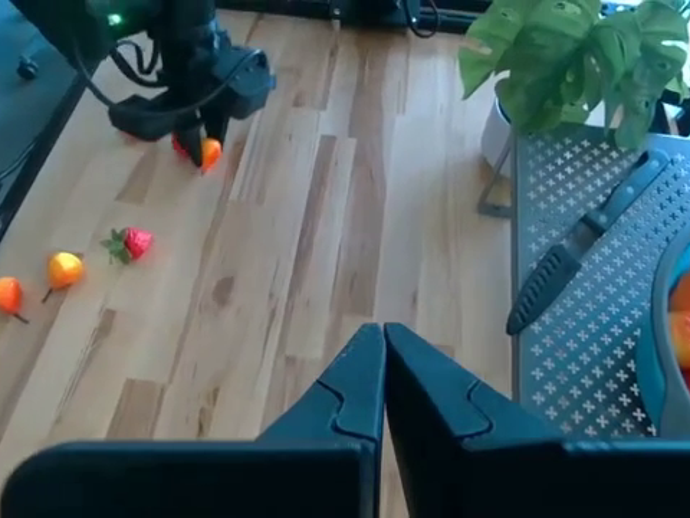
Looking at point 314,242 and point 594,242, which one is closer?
point 594,242

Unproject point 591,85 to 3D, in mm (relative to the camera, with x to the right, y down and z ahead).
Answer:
(188, -132, 353)

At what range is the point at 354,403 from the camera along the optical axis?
67 mm

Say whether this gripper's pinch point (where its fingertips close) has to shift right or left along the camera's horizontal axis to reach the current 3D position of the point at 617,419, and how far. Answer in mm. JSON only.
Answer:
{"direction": "right", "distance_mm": 159}

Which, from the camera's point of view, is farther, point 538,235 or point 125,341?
point 125,341

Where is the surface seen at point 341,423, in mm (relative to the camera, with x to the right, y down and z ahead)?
(0, 21, 61)

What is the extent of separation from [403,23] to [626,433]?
583 millimetres

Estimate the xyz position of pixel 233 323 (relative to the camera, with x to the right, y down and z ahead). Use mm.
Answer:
(-109, 62, 454)

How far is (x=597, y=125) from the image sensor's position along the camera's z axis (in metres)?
0.40

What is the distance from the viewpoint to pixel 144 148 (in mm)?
553

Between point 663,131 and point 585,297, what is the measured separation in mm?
380

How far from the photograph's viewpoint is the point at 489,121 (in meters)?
0.52

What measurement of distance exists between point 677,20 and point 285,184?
386 mm

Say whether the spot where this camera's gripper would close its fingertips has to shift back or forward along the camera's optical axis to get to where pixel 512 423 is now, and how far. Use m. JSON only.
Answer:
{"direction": "back", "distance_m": 0.048}

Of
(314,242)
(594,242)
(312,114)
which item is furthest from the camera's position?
(312,114)

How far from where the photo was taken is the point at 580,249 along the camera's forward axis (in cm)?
34.1

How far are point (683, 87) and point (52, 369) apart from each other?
61.0 cm

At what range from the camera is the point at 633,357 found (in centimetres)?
30.7

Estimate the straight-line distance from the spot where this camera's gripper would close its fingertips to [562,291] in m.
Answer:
0.26

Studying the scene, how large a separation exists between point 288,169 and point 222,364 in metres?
0.24

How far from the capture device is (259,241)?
499 mm

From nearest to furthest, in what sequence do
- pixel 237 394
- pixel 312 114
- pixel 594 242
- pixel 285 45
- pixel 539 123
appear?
pixel 594 242 < pixel 539 123 < pixel 237 394 < pixel 312 114 < pixel 285 45

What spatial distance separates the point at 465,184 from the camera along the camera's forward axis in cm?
54.2

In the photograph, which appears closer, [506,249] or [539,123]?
[539,123]

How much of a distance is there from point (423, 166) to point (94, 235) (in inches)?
14.80

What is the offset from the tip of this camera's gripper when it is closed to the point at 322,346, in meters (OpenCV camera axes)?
(-0.032, 0.065, 0.337)

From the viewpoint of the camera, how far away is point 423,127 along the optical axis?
1.907 feet
